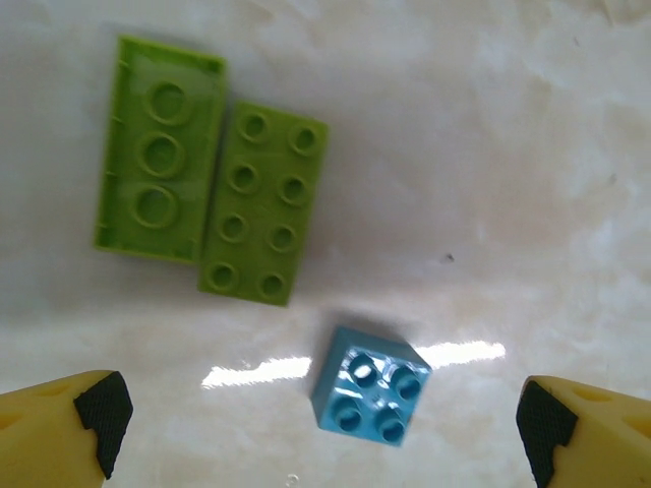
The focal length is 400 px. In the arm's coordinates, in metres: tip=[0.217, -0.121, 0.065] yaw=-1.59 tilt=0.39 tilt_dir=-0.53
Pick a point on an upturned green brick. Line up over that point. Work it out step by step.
Upturned green brick: pixel (161, 153)
Going straight down, the gripper lands at: (292, 322)
Offset right in the picture ≈ -0.042 m
Offset up in the picture ≈ 0.059 m
Picture right, in the arm's axes = (cos(yaw), sin(yaw)) = (cos(-1.59), sin(-1.59)) = (-0.019, -1.000)
Picture up, in the arm's axes = (-sin(yaw), cos(yaw)) = (1.000, -0.019)
Move = offset right × picture right + offset up × picture up = -0.042 × (-0.019, -1.000) + 0.059 × (1.000, -0.019) = (0.060, 0.041) m
Target = tip + move = (0.217, -0.121) + (0.060, 0.041) = (0.277, -0.080) m
Length of the move = √(0.060² + 0.041²) = 0.073 m
Already lined up (within 0.02 m)? 0.073 ≥ 0.02, so no
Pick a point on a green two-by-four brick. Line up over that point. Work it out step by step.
Green two-by-four brick: pixel (264, 203)
Going straight down, the gripper lands at: (292, 322)
Offset right in the picture ≈ -0.010 m
Offset up in the picture ≈ 0.044 m
Picture right, in the arm's axes = (cos(yaw), sin(yaw)) = (cos(-1.59), sin(-1.59)) = (-0.019, -1.000)
Picture up, in the arm's axes = (-sin(yaw), cos(yaw)) = (1.000, -0.019)
Move = offset right × picture right + offset up × picture up = -0.010 × (-0.019, -1.000) + 0.044 × (1.000, -0.019) = (0.044, 0.009) m
Target = tip + move = (0.217, -0.121) + (0.044, 0.009) = (0.261, -0.112) m
Length of the move = √(0.044² + 0.009²) = 0.045 m
Already lined up (within 0.02 m)? 0.045 ≥ 0.02, so no
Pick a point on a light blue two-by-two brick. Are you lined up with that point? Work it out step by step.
Light blue two-by-two brick: pixel (370, 387)
Going straight down, the gripper lands at: (292, 322)
Offset right in the picture ≈ 0.023 m
Offset up in the picture ≈ -0.017 m
Picture right, in the arm's axes = (cos(yaw), sin(yaw)) = (cos(-1.59), sin(-1.59)) = (-0.019, -1.000)
Picture up, in the arm's axes = (-sin(yaw), cos(yaw)) = (1.000, -0.019)
Move = offset right × picture right + offset up × picture up = 0.023 × (-0.019, -1.000) + (-0.017) × (1.000, -0.019) = (-0.017, -0.023) m
Target = tip + move = (0.217, -0.121) + (-0.017, -0.023) = (0.200, -0.144) m
Length of the move = √((-0.017)² + (-0.023)²) = 0.029 m
Lined up (within 0.02 m)? 0.029 ≥ 0.02, so no
